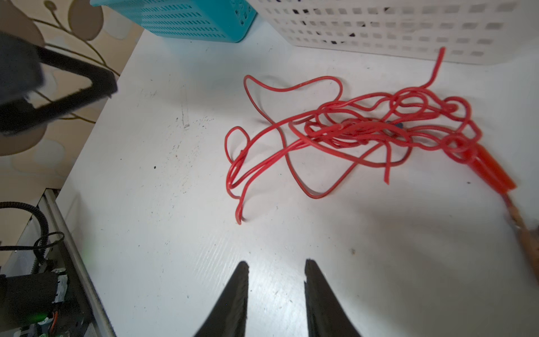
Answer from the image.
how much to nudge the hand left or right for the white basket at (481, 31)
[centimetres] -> right 12.1
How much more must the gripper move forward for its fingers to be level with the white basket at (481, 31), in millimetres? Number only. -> 67
